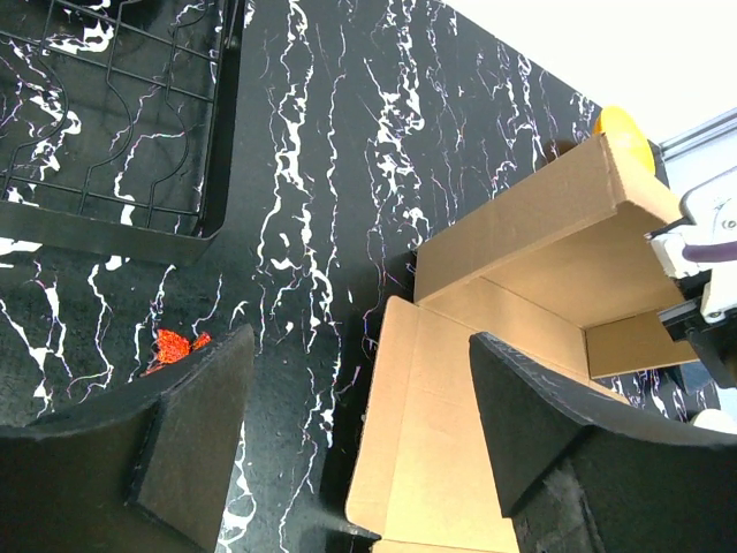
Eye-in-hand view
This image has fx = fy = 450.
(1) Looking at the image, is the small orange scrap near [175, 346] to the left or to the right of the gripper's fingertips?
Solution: Left.
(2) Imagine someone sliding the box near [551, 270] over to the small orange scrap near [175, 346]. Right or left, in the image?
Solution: Left.
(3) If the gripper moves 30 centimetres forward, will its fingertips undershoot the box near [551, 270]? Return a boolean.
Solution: False
